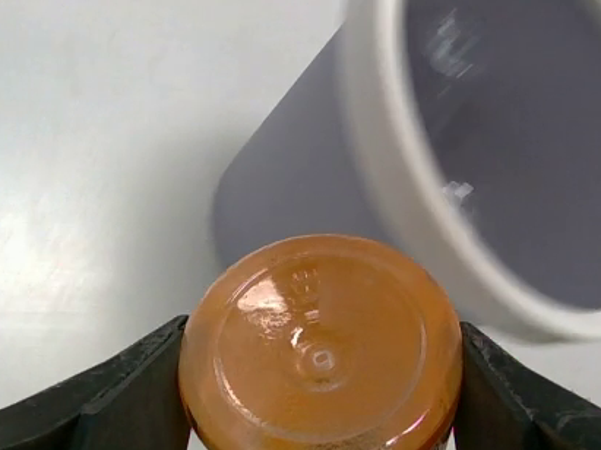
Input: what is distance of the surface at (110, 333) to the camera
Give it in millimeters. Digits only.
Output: 423
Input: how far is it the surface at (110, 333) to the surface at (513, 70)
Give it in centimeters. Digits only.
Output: 35.1
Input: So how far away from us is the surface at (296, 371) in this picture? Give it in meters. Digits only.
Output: 0.115
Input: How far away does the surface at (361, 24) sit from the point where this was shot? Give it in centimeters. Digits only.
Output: 25.3
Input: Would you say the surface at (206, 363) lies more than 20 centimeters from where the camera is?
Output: No
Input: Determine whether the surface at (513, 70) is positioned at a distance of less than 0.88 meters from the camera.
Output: Yes
